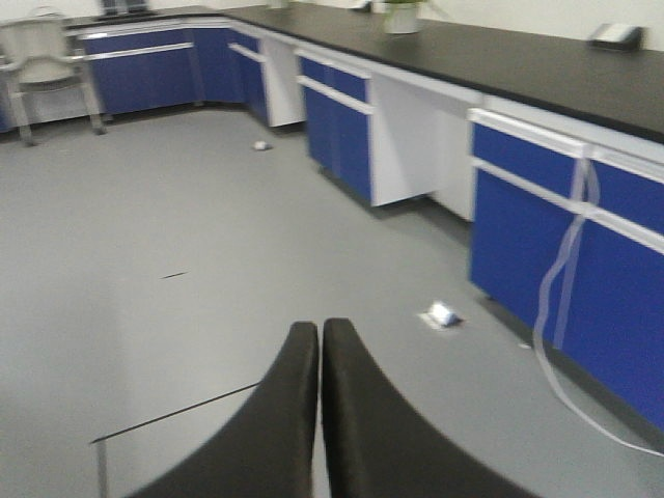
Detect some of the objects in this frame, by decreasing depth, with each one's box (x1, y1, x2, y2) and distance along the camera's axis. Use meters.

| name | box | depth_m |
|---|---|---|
| blue cabinet | [192, 28, 244, 103] | 3.735 |
| blue cabinet | [85, 30, 197, 114] | 3.641 |
| blue cabinet | [229, 31, 270, 125] | 3.303 |
| white chair | [0, 16, 105, 145] | 3.277 |
| blue cabinet | [299, 56, 372, 201] | 2.281 |
| white plastic object | [420, 301, 462, 330] | 1.630 |
| blue cabinet | [470, 169, 573, 341] | 1.404 |
| blue cabinet | [472, 123, 577, 197] | 1.226 |
| black countertop | [148, 3, 664, 143] | 1.189 |
| blue cabinet | [562, 221, 664, 430] | 1.179 |
| blue cabinet | [592, 150, 664, 234] | 1.048 |

